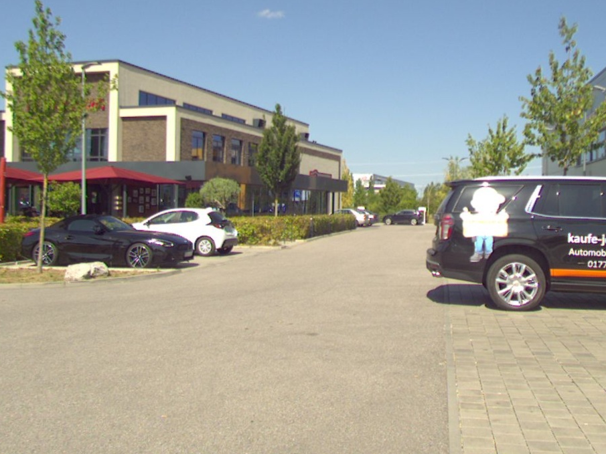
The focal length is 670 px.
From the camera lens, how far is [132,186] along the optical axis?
3066 cm

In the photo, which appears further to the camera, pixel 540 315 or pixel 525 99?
pixel 525 99

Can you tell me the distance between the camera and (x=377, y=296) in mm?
11369

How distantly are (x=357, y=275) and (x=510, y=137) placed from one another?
17.0 metres

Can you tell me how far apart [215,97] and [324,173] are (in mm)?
14661

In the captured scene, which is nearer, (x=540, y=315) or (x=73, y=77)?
(x=540, y=315)

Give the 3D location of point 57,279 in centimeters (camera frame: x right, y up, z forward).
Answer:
(-511, -104, 1430)

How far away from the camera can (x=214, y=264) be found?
18536 mm

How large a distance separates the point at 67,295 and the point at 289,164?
66.4 feet

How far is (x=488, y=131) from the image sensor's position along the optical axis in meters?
28.6

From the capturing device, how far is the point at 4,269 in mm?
16631

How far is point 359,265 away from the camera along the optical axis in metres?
17.7

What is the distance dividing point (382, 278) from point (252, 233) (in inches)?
486

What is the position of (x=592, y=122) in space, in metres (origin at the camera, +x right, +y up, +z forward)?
(6.35, 2.25, 14.30)

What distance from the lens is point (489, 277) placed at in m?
9.62

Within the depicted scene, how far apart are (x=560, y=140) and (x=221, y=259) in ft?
34.5

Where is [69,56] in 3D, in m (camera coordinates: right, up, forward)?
(-5.33, 3.80, 15.41)

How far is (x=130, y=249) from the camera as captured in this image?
16.3m

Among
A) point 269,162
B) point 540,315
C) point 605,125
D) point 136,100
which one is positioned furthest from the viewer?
point 136,100

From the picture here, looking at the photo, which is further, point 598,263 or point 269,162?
point 269,162

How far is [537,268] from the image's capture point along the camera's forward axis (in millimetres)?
9443

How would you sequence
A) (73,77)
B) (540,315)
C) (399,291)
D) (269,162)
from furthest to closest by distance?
(269,162) > (73,77) > (399,291) > (540,315)

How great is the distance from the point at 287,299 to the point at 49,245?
8.34 m
